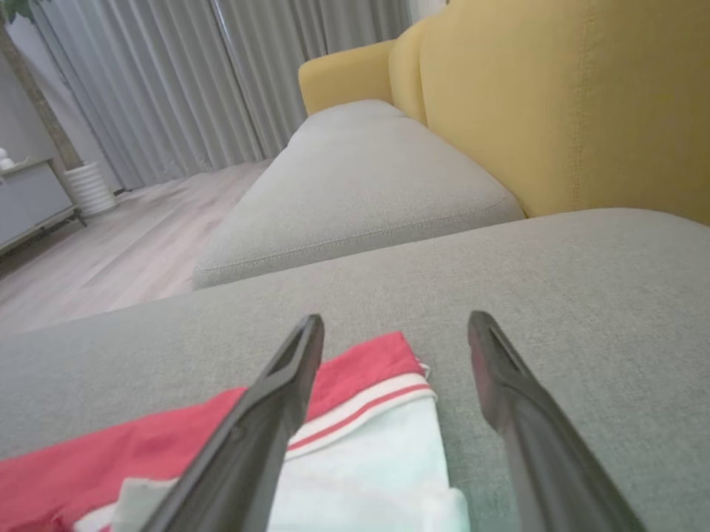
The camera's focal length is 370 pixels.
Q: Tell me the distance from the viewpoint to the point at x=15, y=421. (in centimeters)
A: 26.7
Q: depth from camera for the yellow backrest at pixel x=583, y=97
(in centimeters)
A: 43.3
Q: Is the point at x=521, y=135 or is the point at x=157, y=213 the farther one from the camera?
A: point at x=157, y=213
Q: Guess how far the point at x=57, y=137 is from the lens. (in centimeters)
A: 288.9
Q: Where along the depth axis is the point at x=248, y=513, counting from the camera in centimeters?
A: 6.0
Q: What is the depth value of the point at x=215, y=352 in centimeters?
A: 28.0
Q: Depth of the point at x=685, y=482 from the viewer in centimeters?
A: 12.8
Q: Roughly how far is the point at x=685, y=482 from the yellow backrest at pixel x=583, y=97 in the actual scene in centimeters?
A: 44.9
